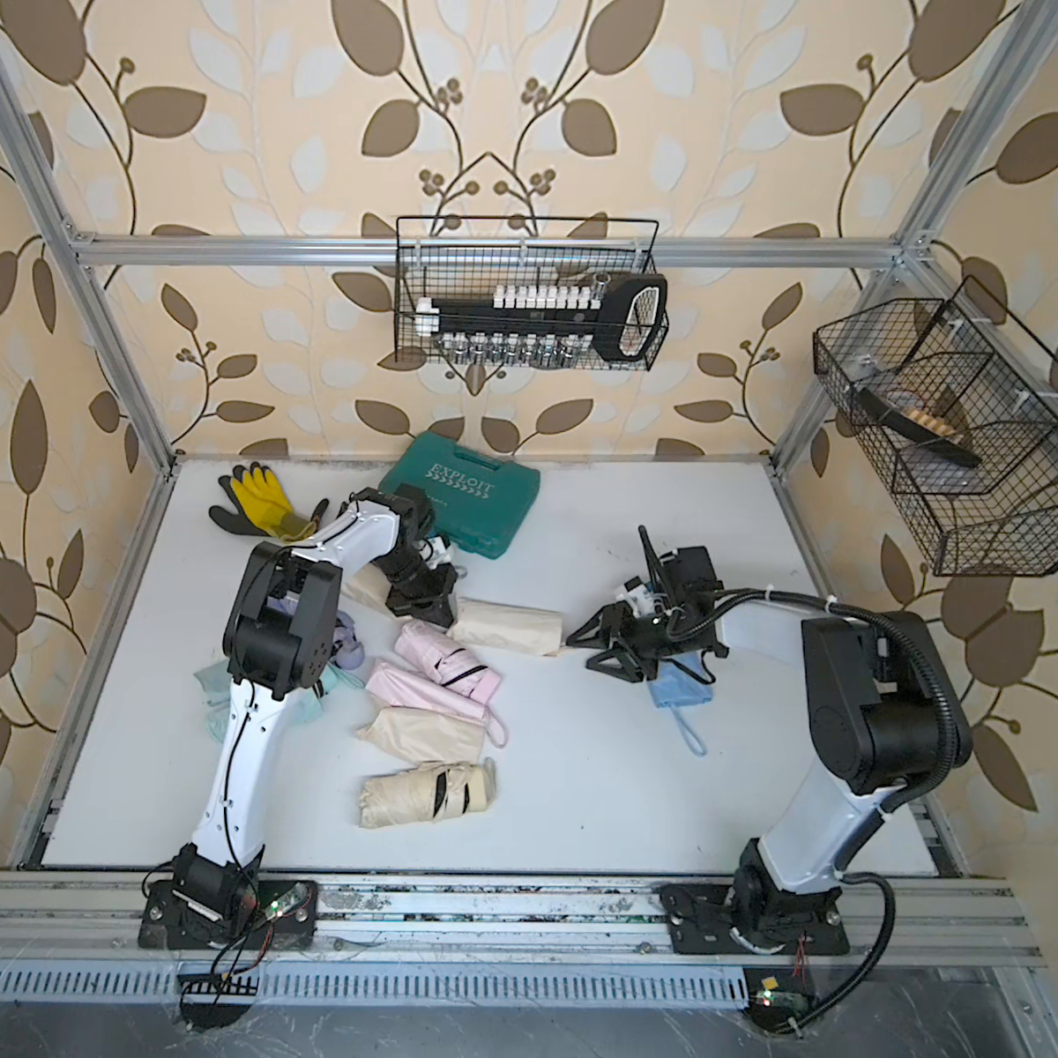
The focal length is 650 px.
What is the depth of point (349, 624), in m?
1.000
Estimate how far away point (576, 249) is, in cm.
91.5
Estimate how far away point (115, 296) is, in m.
1.011
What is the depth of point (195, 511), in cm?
117.0
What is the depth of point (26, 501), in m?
0.875
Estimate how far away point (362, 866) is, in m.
0.795
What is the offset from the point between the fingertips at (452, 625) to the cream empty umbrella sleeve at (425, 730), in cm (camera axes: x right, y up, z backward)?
-4.1, -12.3, 12.6
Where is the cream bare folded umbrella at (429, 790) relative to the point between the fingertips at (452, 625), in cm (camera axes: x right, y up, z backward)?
-3.4, -17.3, 20.2
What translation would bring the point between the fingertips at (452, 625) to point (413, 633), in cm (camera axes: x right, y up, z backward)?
-6.0, -0.2, 6.1
